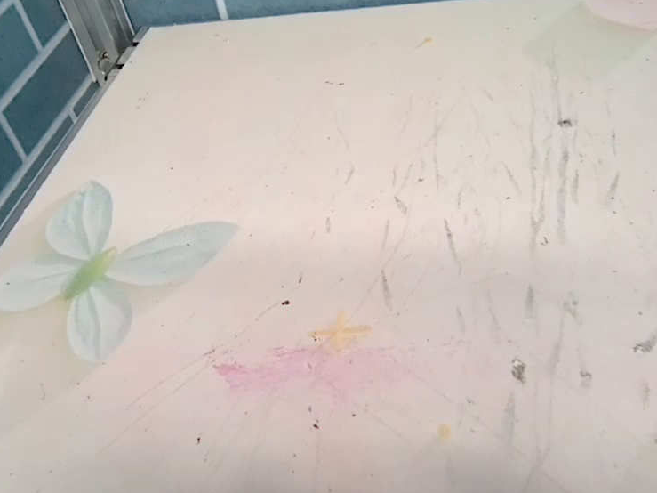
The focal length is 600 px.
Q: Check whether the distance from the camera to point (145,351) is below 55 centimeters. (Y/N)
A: Y
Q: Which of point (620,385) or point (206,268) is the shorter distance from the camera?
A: point (620,385)
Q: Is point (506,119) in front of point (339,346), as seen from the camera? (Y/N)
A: N
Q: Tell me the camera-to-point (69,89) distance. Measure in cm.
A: 45 centimeters
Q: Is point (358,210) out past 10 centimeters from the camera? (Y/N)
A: Y
